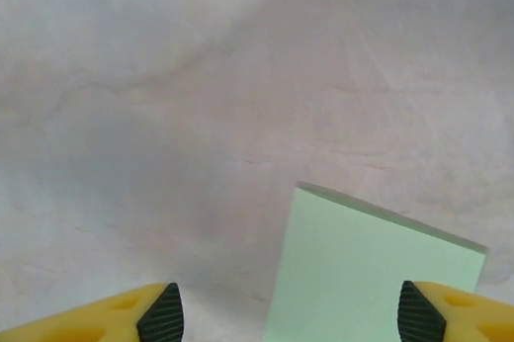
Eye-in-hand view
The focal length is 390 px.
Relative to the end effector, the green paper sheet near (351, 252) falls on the right.
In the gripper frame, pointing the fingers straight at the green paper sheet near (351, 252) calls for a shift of 32 millimeters to the right and 58 millimeters down.
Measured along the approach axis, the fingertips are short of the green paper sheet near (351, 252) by 86 millimeters.
